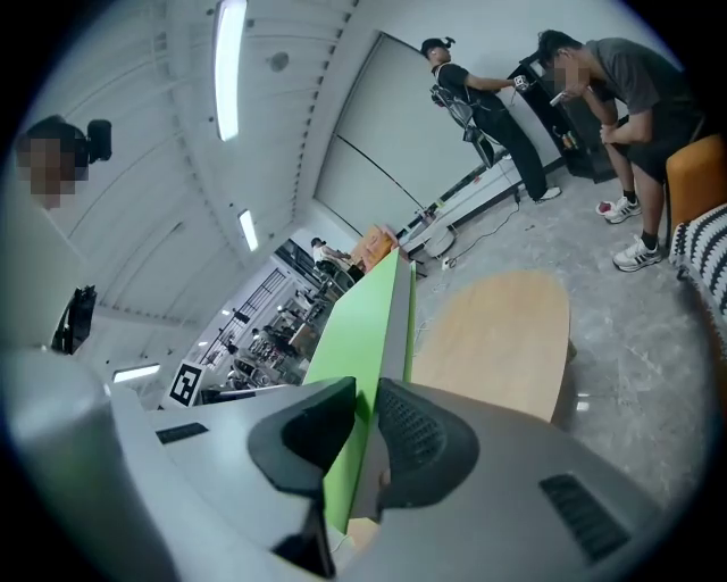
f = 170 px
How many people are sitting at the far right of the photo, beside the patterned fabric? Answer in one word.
One
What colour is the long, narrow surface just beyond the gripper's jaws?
It is bright green.
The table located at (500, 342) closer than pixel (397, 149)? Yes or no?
Yes.
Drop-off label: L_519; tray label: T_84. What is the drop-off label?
It is L_519.
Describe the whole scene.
A gripper with dark jaws points into a large indoor room that looks tilted through a wide, round lens. Several people are around the room, some near the wall on the right and others far off among equipment. Furniture stands on a grey floor, and long lights are fixed to a pale ceiling.
